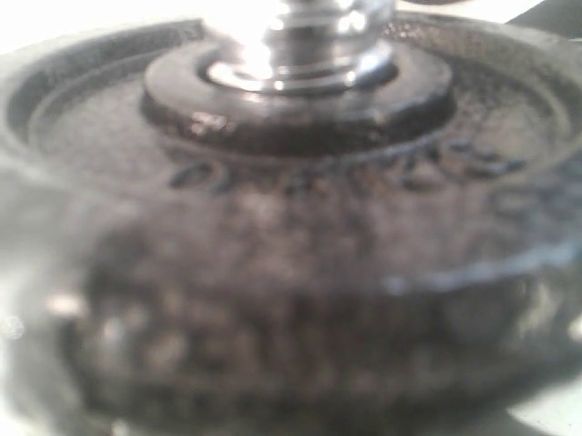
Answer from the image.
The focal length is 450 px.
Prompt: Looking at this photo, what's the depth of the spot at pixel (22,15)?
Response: 27.0 centimetres

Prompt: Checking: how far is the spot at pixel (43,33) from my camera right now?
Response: 26.7 centimetres

